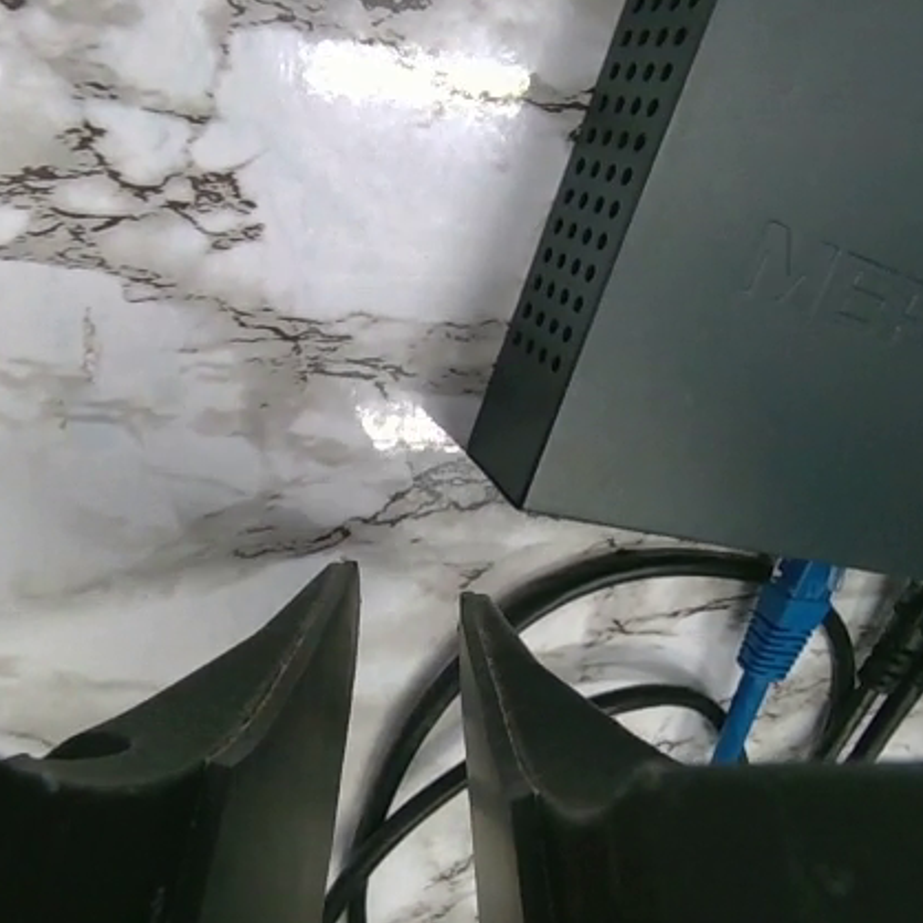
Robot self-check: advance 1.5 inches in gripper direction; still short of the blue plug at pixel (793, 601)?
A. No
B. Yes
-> A
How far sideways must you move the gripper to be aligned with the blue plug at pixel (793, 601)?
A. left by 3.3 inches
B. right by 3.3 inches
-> B
